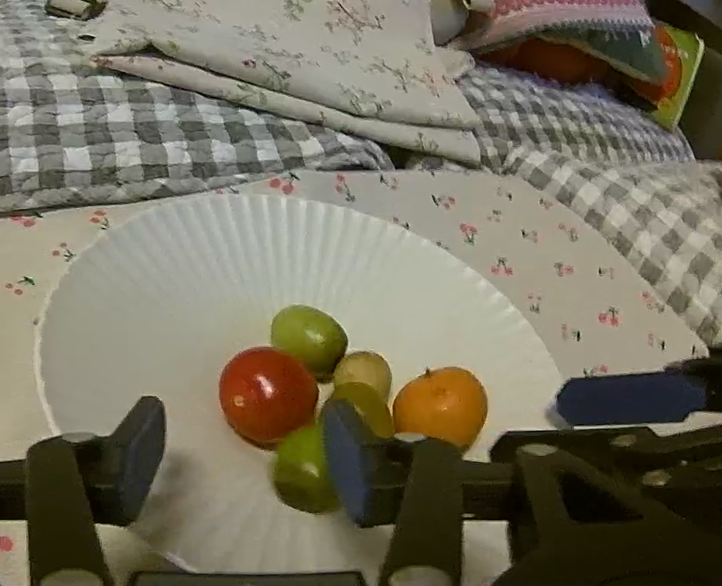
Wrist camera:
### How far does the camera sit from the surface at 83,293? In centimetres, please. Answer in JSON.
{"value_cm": 21.1}

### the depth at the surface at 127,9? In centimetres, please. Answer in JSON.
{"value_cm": 41.9}

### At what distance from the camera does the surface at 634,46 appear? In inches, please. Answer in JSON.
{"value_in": 26.1}

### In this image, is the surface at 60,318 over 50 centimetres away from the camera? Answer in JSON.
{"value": false}

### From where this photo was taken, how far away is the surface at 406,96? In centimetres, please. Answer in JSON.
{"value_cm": 46.4}

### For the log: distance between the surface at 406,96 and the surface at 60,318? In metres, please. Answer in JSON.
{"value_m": 0.351}

